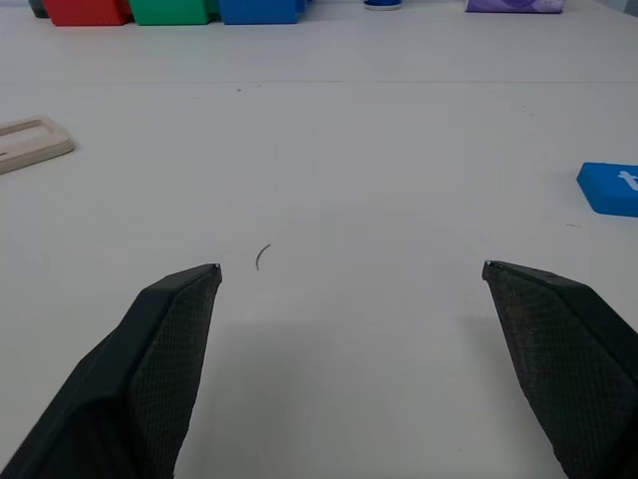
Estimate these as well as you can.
I need to know: is the point at [42, 173] nearer the camera than the point at [405, 262] is?
(1) Yes
(2) No
Answer: (2)
What's the distance to the point at [477, 17] from the camera position?
(1) 48cm
(2) 71cm
Answer: (1)
How big is the depth gap between the point at [570, 181] and the point at [440, 378]?
(1) 8cm
(2) 4cm
Answer: (1)
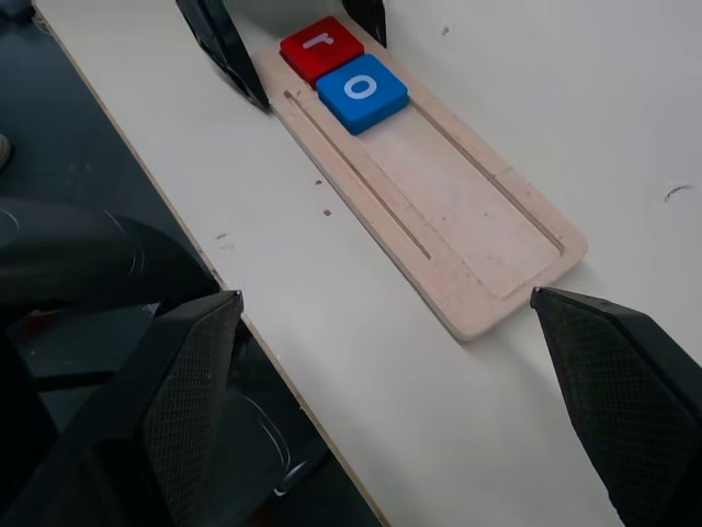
I need to know: is the point at [388, 256] nearer the camera than the point at [597, 351] is?
(1) Yes
(2) No
Answer: (2)
What's the distance to the point at [468, 467] from the camera position?
(1) 14cm
(2) 26cm
(3) 8cm
(4) 46cm
Answer: (1)
How big is the depth gap between the point at [394, 54] and the point at [618, 360]?
(1) 35cm
(2) 22cm
(3) 14cm
Answer: (3)
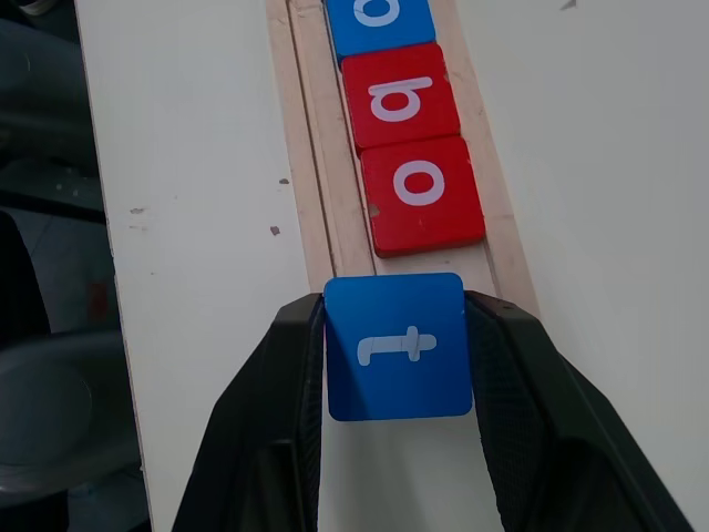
What's the distance to the point at [352, 145] from the camera position?
(1) 13cm
(2) 21cm
Answer: (1)
